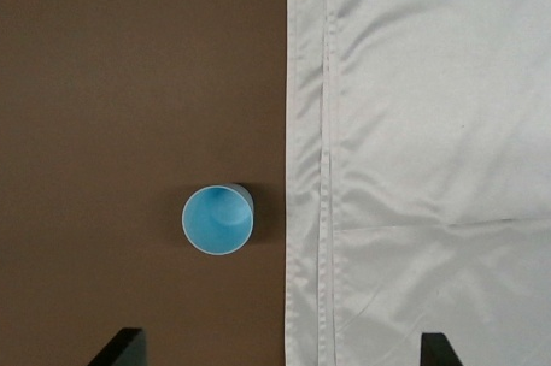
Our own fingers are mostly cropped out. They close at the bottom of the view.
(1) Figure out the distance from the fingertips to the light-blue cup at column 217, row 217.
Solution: Something like 17 inches.
